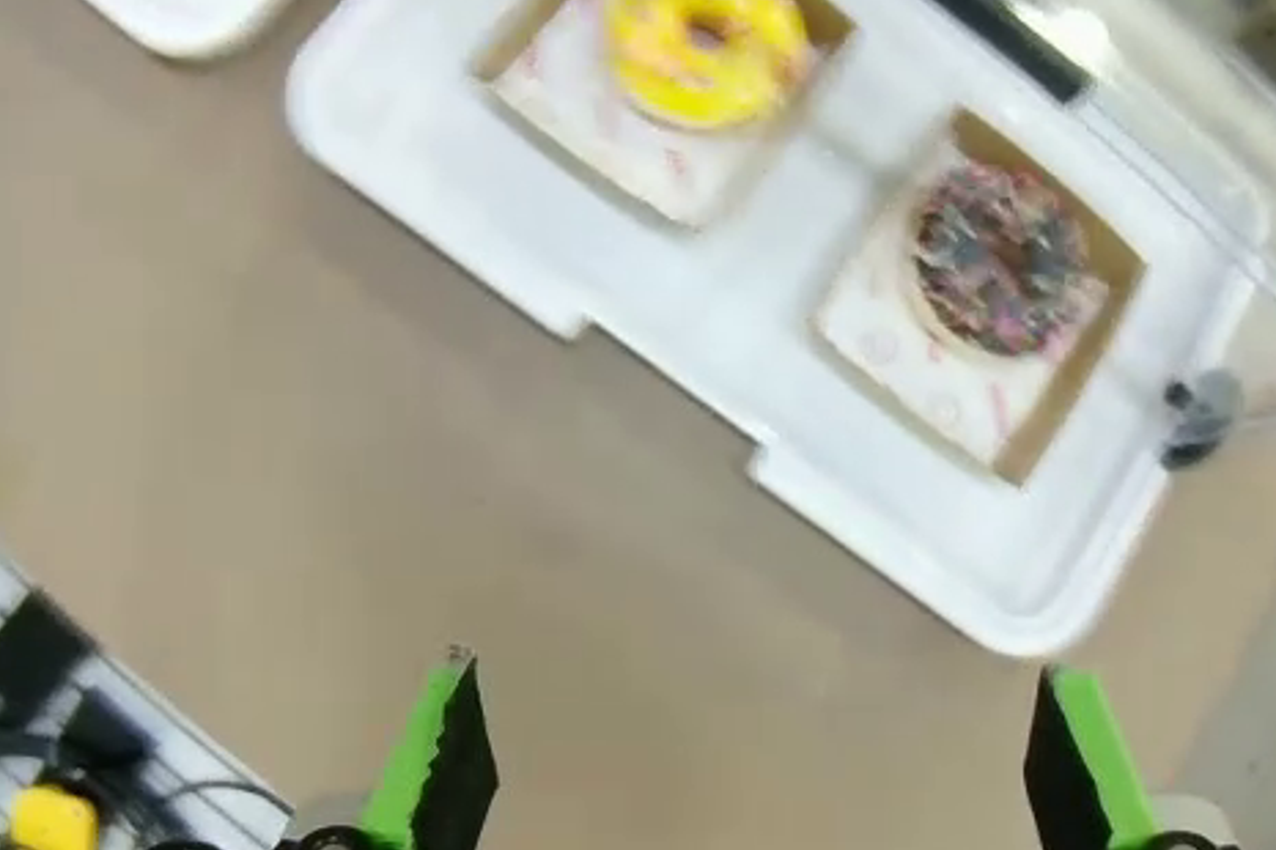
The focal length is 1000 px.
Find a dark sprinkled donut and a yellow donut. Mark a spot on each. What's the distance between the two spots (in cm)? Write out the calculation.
Dark sprinkled donut: at (997, 245), depth ≈ 45.3 cm
Yellow donut: at (709, 45), depth ≈ 45.4 cm
Difference in the image plane ≈ 16.7 cm
Depth difference = 45.4 − 45.3 = 0.1 cm
Total distance = √(difference in the image plane² + depth difference²) = √(16.7² + 0.1²) = 16.7 cm
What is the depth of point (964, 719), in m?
0.474
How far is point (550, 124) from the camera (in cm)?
45.3
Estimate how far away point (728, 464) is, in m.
0.464
